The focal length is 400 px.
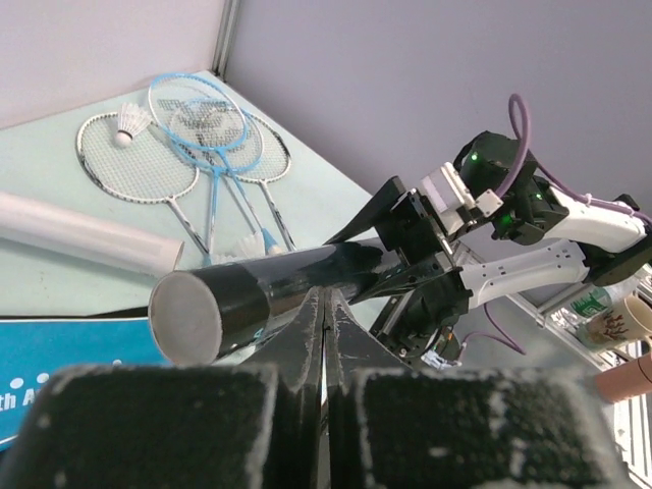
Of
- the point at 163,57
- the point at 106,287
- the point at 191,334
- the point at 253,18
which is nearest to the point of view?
the point at 191,334

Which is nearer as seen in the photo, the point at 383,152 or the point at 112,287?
the point at 112,287

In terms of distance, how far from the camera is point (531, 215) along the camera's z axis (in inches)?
17.91

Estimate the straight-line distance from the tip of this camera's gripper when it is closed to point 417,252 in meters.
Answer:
0.313

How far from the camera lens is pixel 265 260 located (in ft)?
1.037

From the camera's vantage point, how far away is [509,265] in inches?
25.40

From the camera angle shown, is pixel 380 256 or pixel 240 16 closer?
pixel 380 256

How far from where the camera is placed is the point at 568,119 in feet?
2.391

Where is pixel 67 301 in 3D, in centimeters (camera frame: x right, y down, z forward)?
(-36.2, 7.4, 54.5)

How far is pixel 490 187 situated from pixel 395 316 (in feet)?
1.259

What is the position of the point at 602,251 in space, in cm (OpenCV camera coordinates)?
(40.9, 0.5, 58.9)

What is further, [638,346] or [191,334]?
[638,346]

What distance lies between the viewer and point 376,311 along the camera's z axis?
758 millimetres

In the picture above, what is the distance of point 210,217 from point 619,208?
643 millimetres

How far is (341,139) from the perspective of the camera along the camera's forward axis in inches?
39.24

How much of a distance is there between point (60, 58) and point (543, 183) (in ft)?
2.598

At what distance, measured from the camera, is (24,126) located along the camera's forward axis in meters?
0.686

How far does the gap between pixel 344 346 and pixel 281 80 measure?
1019 mm

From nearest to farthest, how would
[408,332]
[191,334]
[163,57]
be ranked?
[191,334] < [408,332] < [163,57]

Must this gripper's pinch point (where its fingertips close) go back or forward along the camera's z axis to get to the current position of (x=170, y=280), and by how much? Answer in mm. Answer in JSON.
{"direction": "forward", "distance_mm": 107}

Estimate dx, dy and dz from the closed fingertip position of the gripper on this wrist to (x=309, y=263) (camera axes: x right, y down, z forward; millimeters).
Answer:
(-16, -4, 198)

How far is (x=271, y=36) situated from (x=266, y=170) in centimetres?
35.3

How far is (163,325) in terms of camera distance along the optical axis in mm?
263

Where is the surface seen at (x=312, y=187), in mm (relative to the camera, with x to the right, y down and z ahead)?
(-38, -133, 891)

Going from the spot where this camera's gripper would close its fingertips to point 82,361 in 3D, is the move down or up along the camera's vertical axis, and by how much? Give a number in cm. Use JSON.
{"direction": "down", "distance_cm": 12.3}

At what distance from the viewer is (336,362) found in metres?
0.080

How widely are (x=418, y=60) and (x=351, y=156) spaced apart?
0.917ft
